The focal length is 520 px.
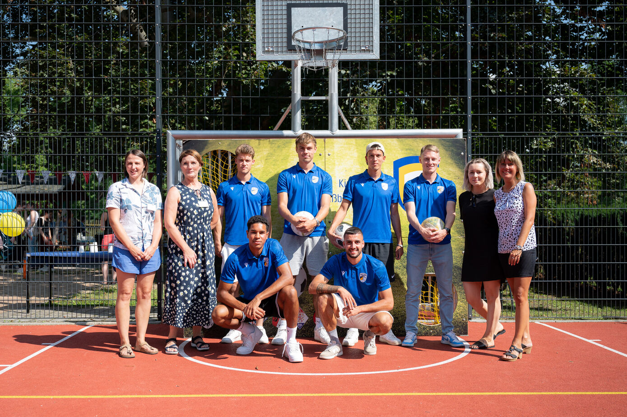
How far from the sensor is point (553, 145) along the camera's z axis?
7.88 meters

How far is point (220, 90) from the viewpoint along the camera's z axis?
8.81 m

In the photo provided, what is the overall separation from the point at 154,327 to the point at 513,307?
17.9 ft

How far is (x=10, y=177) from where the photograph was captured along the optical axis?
7.30 m

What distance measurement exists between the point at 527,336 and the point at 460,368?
1.02 meters

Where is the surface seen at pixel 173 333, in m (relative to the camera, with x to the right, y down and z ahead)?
(-1.48, 1.32, 5.43)

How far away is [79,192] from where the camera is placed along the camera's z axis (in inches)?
277

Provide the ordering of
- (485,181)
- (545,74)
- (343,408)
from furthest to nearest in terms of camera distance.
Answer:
(545,74), (485,181), (343,408)

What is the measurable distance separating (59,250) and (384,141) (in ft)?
15.7

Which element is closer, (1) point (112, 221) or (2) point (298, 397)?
(2) point (298, 397)

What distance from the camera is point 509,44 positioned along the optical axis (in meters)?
9.76

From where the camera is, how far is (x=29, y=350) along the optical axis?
5.41 m

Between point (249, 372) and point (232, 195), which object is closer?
point (249, 372)

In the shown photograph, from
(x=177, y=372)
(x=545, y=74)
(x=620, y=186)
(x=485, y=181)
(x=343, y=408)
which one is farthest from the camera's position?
(x=545, y=74)

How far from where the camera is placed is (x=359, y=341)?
5.90 metres

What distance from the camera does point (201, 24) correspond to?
7000 millimetres

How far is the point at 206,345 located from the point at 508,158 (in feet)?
11.9

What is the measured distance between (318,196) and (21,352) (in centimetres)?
351

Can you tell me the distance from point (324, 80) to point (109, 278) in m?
6.47

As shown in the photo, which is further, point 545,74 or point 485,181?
point 545,74

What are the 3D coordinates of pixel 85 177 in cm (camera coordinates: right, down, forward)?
(-311, -42, 702)

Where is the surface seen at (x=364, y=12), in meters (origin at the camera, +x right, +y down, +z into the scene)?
(0.66, -2.49, 6.57)

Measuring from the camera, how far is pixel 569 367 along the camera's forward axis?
4828mm
